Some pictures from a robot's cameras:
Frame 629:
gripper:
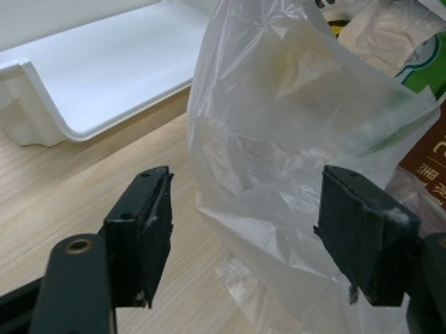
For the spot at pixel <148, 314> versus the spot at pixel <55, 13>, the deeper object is the spot at pixel <55, 13>.
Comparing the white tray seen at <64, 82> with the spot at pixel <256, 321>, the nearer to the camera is the spot at pixel <256, 321>.
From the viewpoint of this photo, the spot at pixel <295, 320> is 0.172 m away.
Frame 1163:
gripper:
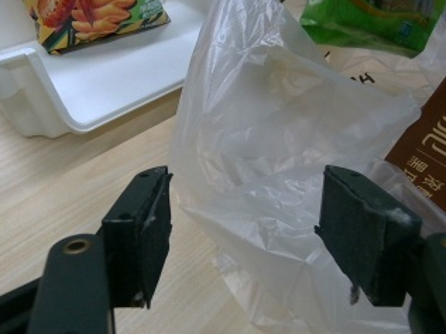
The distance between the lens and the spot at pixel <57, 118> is 0.221 m.
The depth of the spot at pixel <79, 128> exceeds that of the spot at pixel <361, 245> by 0.144 m.
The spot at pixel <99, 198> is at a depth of 0.217 m.
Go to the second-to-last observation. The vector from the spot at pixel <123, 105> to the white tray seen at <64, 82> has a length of 0.069 m.
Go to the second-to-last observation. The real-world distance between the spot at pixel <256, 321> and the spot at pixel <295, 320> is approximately 0.022 m.
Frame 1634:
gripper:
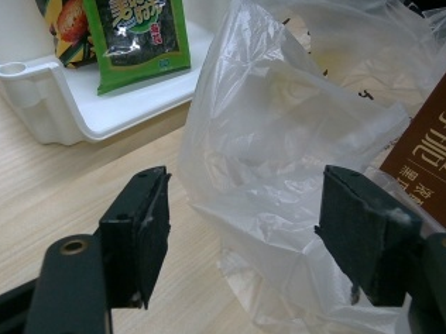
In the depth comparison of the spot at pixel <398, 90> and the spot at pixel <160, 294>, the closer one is the spot at pixel <160, 294>.
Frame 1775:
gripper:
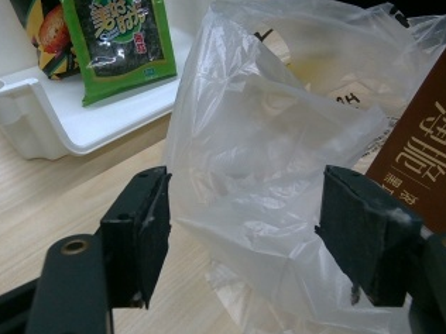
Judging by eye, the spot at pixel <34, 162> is 0.257 m from the camera.
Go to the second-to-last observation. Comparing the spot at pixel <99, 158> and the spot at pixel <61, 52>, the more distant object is the spot at pixel <61, 52>.
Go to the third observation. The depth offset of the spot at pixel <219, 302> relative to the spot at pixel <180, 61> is -0.160 m.
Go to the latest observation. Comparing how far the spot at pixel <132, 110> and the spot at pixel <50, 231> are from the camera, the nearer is the spot at pixel <50, 231>.
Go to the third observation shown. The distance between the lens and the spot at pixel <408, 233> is 0.068 m.
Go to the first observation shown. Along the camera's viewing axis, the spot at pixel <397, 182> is 0.158 m out.
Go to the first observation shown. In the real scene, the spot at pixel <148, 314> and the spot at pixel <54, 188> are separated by 0.115 m, point to point.
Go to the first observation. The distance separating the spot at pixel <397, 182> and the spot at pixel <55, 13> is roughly 0.380 m.
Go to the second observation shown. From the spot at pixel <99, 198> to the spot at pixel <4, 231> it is 0.060 m.
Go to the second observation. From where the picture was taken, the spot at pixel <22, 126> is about 0.228 m away.
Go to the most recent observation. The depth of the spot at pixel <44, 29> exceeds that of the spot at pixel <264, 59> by 0.162 m.
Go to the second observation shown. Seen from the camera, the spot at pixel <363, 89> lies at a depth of 0.133 m.
